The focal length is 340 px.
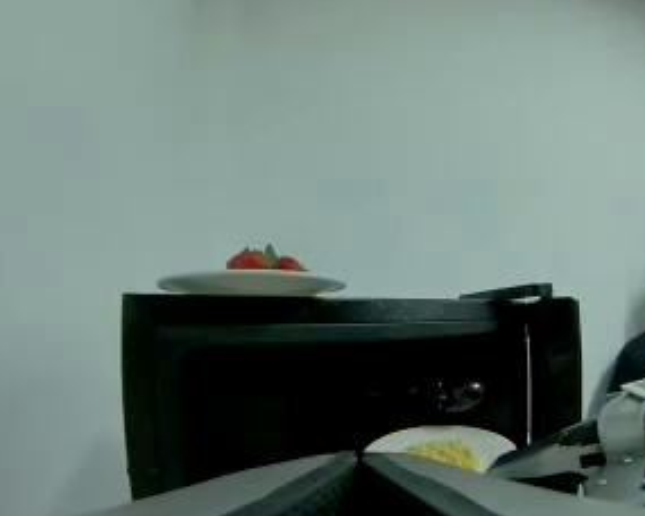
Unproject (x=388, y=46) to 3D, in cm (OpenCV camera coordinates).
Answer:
(21.3, -73.8, 108.5)

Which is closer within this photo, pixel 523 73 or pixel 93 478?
pixel 93 478

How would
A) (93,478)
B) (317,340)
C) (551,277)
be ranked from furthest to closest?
(551,277), (93,478), (317,340)

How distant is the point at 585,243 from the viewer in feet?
3.215

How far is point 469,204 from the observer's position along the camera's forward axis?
3.305 feet

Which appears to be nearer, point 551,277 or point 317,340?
point 317,340

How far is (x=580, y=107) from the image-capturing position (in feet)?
3.402

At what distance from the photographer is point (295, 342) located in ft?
0.771

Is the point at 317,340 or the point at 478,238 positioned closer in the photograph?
the point at 317,340

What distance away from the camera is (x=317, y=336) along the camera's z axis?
0.791ft

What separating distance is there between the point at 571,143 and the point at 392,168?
2.226ft

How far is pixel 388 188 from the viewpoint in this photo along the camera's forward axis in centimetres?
102.0

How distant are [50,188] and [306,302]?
22.82 inches

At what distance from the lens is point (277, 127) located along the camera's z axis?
3.455 ft

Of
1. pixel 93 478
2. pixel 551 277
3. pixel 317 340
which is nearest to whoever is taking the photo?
pixel 317 340

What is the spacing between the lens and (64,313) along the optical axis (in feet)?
1.820

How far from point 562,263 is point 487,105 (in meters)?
0.592

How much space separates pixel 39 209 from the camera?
0.511m

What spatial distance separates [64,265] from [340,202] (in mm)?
719

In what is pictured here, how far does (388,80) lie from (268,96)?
0.394m

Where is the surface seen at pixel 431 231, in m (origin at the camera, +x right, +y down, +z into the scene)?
(0.326, -0.082, 1.001)

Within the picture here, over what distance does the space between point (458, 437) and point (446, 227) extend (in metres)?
0.776

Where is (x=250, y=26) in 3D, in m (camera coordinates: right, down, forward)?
(-0.268, -0.826, 1.108)
